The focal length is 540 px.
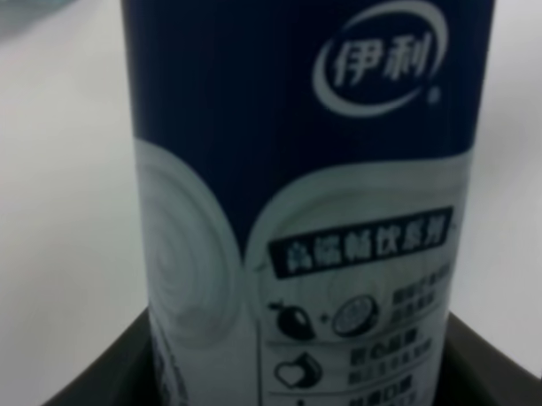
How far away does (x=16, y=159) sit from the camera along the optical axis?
1.249 feet

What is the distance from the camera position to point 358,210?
70mm

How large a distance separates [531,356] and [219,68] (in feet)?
1.072

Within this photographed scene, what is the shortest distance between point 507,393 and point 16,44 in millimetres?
426

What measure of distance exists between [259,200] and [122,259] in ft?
1.006

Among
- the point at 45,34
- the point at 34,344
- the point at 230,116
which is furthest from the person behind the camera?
the point at 45,34

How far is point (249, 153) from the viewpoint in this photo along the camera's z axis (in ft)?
0.216

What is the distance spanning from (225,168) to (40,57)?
0.388 metres

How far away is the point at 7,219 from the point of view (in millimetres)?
368

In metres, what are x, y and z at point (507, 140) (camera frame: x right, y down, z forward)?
(0.158, -0.042, 0.364)

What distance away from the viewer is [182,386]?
80 millimetres

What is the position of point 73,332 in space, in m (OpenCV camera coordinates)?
(-0.125, 0.082, 0.345)

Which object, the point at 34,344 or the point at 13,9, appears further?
the point at 13,9

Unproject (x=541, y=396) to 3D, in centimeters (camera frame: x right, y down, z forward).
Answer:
(3.6, 2.6, 7.2)

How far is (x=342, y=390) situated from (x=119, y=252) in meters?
0.303

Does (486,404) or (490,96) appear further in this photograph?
(490,96)

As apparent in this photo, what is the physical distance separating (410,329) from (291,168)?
3.1cm

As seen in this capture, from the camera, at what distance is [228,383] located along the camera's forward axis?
0.077 meters

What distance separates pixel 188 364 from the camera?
8.0 centimetres

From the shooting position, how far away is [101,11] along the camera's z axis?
410mm

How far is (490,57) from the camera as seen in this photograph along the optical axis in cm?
38.2

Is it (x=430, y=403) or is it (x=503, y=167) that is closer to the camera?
(x=430, y=403)

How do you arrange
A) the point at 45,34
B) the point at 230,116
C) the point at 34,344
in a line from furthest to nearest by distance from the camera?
the point at 45,34 > the point at 34,344 > the point at 230,116
